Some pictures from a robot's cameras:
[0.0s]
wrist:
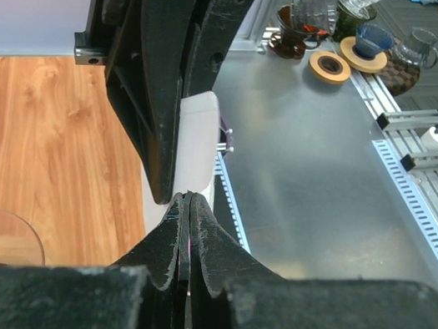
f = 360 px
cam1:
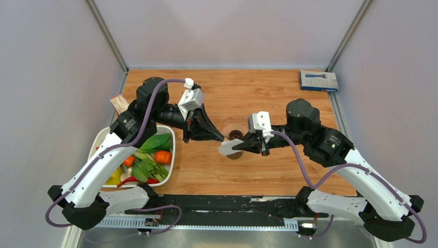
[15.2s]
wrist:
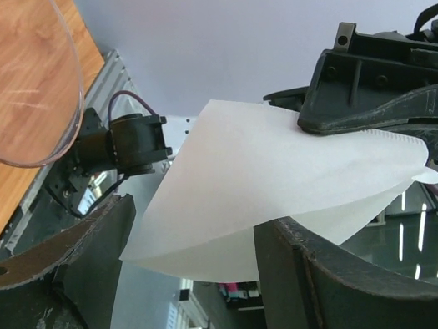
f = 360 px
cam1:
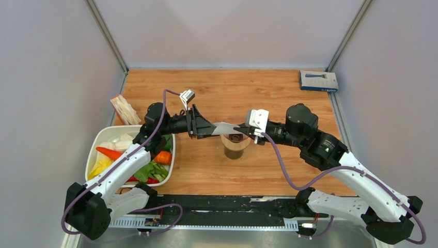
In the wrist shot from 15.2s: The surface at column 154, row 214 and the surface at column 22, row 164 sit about 8.0cm from each other.
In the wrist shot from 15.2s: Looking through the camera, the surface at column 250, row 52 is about 78.8cm away.
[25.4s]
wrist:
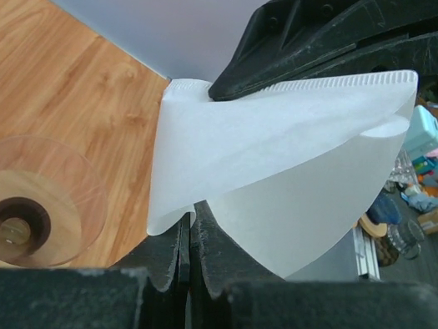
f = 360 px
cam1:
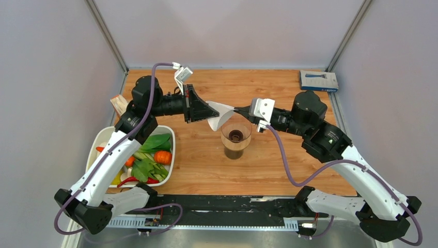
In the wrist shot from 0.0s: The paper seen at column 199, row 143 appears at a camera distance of 16.7cm.
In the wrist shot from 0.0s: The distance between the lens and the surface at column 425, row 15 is 304.0cm.
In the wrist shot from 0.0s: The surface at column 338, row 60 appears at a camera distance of 87.0cm.
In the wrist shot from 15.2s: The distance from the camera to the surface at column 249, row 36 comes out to 76.2cm.
